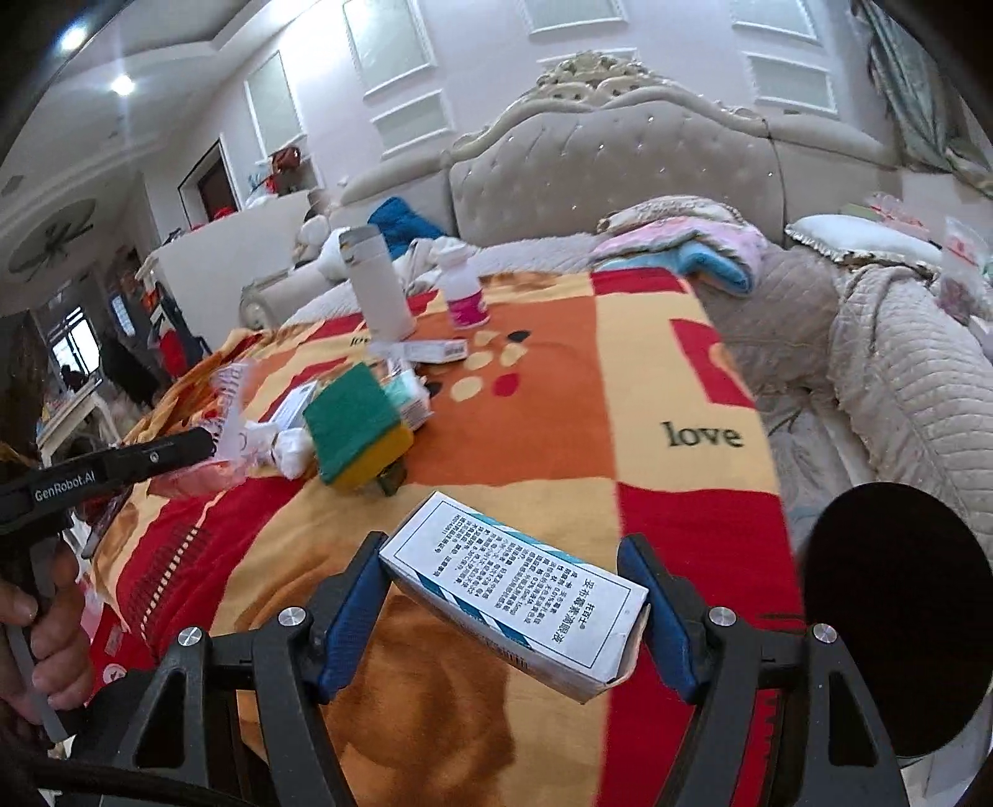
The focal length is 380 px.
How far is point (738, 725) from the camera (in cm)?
4.1
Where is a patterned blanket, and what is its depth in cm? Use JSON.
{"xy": [597, 413], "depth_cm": 27.4}
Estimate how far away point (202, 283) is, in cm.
134.2
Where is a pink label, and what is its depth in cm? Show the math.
Position in the image: (467, 312)
Edges: (451, 318), (486, 305)
Size in the image = √((486 - 451)² + (318 - 305)²) = 37 px
Real size ≈ 4.8 cm
Depth = focal length × real size / size in the image = 380 × 4.8 / 37 = 49.3 cm
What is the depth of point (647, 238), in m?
0.890
